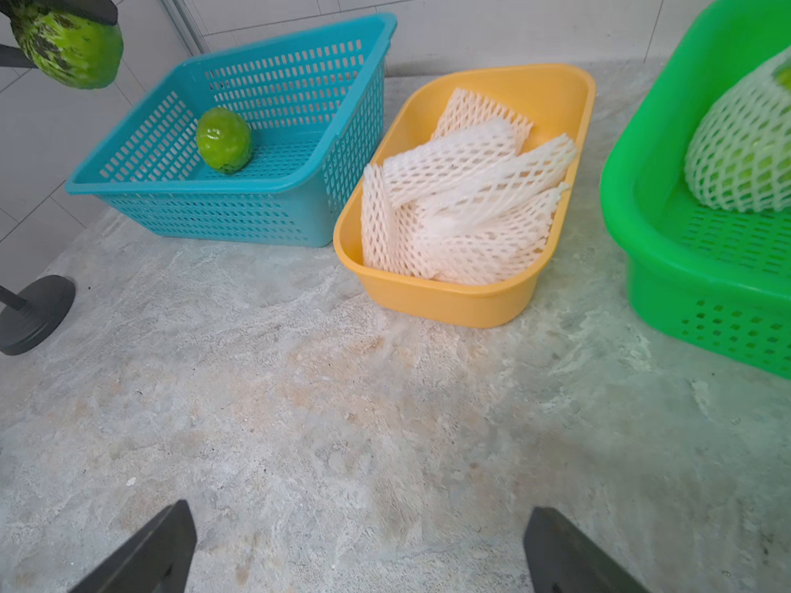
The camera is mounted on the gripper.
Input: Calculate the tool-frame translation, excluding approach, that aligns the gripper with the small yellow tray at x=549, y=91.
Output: right: 6.9 inches / up: 4.5 inches
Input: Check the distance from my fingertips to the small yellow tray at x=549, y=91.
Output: 15.2 inches
